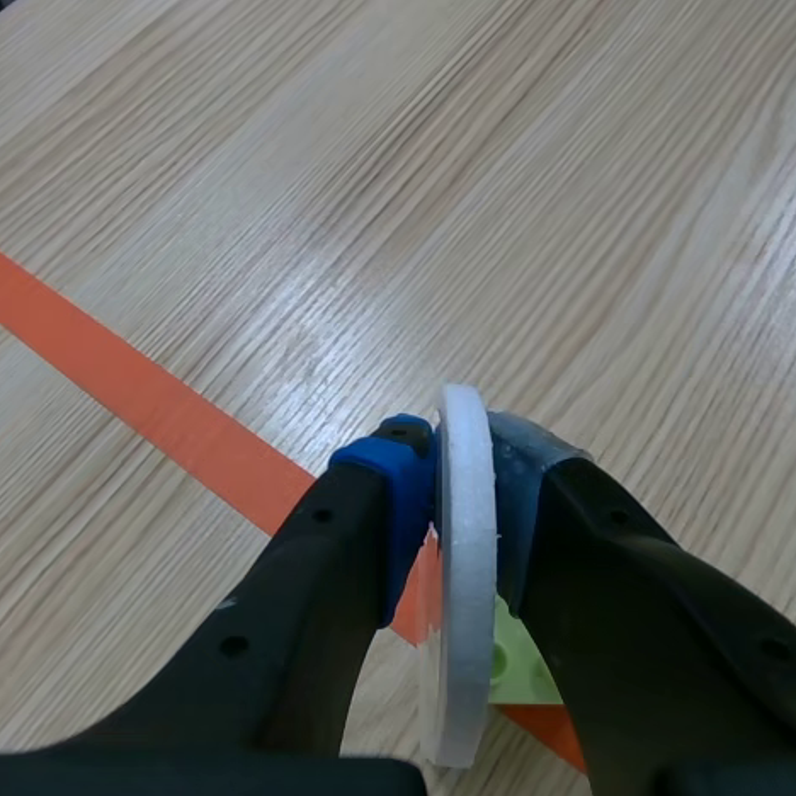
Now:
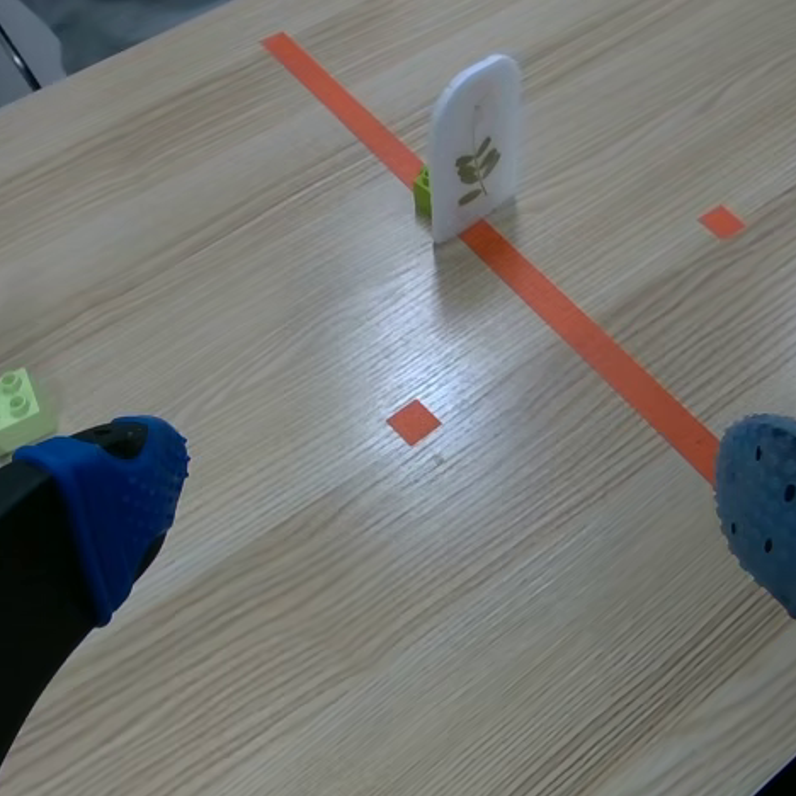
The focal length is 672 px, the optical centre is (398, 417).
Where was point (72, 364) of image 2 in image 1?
out of view
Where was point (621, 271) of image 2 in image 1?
out of view
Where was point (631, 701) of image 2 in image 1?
out of view
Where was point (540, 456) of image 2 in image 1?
out of view
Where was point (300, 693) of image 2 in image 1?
out of view
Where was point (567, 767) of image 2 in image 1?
out of view
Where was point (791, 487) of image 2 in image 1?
on the gripper
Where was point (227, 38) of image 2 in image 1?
out of view
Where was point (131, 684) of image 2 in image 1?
out of view
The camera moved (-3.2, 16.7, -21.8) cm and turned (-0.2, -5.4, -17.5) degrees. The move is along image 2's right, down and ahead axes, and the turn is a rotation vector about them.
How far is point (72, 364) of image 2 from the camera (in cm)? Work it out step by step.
Match in image 1: out of view, so can't triangulate
Depth ≈ 37.0 cm
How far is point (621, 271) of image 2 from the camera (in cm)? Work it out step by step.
Match in image 1: out of view, so can't triangulate
Depth ≈ 36.6 cm
